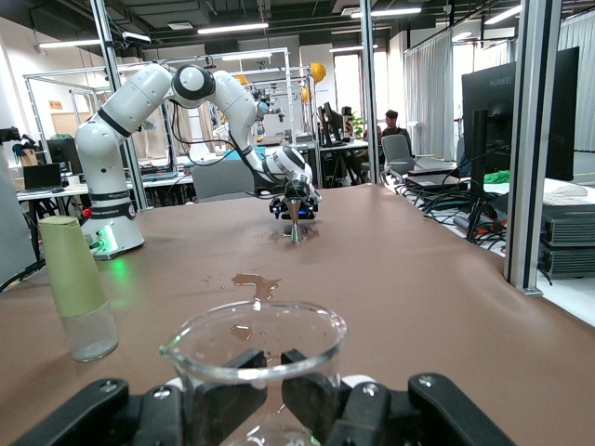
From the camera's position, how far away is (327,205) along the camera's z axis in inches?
57.87

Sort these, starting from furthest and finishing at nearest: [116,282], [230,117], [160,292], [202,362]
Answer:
[230,117], [116,282], [160,292], [202,362]

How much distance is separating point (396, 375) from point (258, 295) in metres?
0.350

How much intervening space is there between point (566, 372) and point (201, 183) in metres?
2.476

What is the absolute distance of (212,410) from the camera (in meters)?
0.107

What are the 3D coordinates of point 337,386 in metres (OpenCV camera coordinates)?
(0.012, 0.051, 0.112)

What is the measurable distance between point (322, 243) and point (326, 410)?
91.8 cm

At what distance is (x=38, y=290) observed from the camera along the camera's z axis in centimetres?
89.3

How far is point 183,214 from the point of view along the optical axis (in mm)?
1591

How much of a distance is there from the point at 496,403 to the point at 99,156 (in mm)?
1050

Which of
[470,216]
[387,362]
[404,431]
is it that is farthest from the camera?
[470,216]

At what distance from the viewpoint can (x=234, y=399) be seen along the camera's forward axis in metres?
0.107

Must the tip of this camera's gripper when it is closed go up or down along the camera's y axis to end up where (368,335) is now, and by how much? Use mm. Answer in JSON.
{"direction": "down", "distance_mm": 120}

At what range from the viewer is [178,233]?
4.207 ft

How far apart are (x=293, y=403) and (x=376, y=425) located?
24 millimetres

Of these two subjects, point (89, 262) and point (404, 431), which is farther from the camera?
point (89, 262)

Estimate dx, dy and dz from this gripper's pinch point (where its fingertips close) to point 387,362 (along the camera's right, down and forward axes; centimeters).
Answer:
(13.6, 13.8, 34.7)

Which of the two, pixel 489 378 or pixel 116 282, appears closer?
pixel 489 378

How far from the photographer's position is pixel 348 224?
3.872 feet

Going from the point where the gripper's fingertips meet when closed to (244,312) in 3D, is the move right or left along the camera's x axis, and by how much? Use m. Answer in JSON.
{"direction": "left", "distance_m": 0.019}

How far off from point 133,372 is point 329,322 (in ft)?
1.624

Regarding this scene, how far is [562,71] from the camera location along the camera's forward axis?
0.826m

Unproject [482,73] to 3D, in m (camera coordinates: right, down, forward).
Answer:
(0.603, -0.496, 1.173)

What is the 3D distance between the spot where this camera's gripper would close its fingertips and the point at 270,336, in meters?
0.013

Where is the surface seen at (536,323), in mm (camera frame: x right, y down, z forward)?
(370, 155, 555)

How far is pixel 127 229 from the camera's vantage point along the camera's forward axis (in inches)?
43.69
